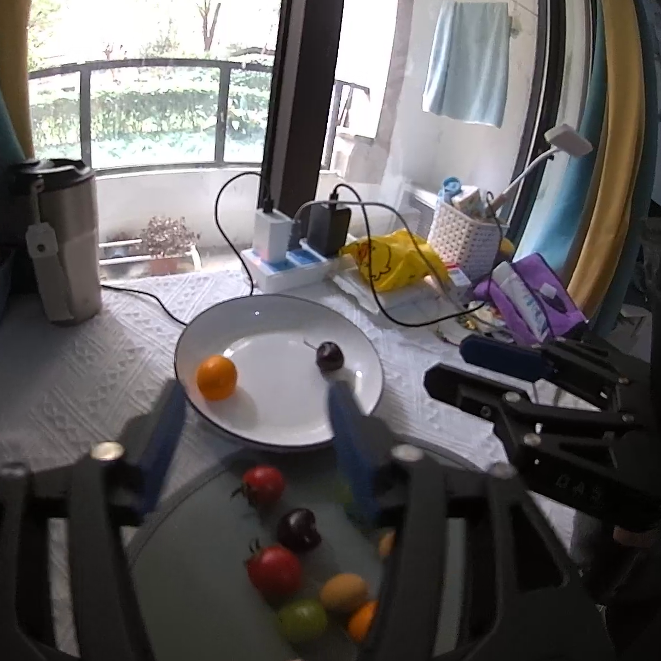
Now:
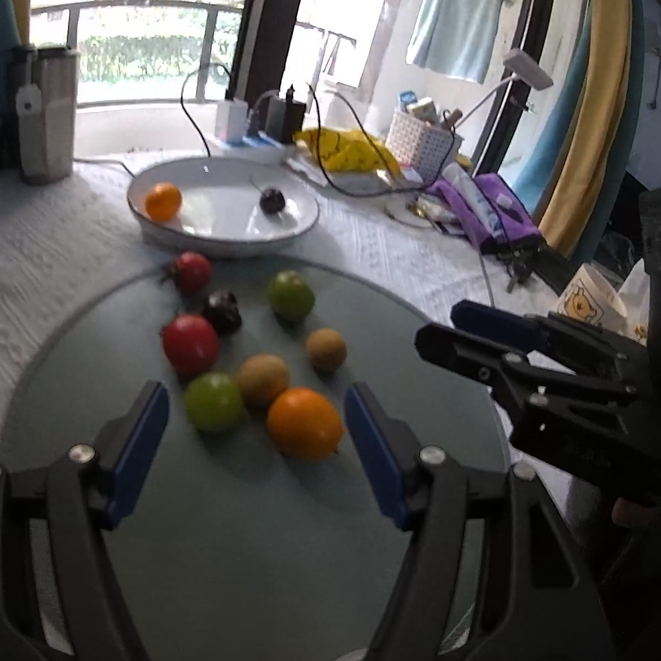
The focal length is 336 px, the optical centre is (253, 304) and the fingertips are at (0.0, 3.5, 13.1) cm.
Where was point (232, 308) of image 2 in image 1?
[311, 529]
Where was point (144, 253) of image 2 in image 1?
[202, 442]
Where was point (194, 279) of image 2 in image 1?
[268, 496]
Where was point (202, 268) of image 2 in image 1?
[275, 482]
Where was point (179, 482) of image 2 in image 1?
out of view
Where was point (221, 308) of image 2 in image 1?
[300, 532]
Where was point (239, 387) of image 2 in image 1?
[323, 606]
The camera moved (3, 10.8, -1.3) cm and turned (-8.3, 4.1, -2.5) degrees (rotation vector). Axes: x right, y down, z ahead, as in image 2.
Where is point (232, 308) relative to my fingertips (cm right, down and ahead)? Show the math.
In image 1: (311, 529)
Lens distortion: too large to triangulate
Depth by eye ≈ 19.6 cm
Right of the camera = (x - centre x) · depth / focal length = (232 - 253) · 19.6 / 336 = -1.2 cm
Down from the camera = (y - centre y) · depth / focal length = (308 - 304) · 19.6 / 336 = 0.2 cm
Offset = (right, down, depth) - fingertips = (-1.2, 0.2, 19.6) - (0.0, 3.5, 13.1) = (-1.2, -3.3, 6.5) cm
If I closed now, would that point be between the fingertips? no
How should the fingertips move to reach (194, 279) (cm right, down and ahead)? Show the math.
In image 1: (268, 496)
Lens distortion: too large to triangulate
Depth by eye ≈ 21.3 cm
Right of the camera = (x - centre x) · depth / focal length = (194 - 253) · 21.3 / 336 = -3.7 cm
Down from the camera = (y - centre y) · depth / focal length = (279 - 304) · 21.3 / 336 = -1.6 cm
Offset = (right, down, depth) - fingertips = (-3.7, -1.6, 21.3) - (0.0, 3.5, 13.1) = (-3.7, -5.1, 8.2) cm
If I closed now, would that point be between the fingertips? no
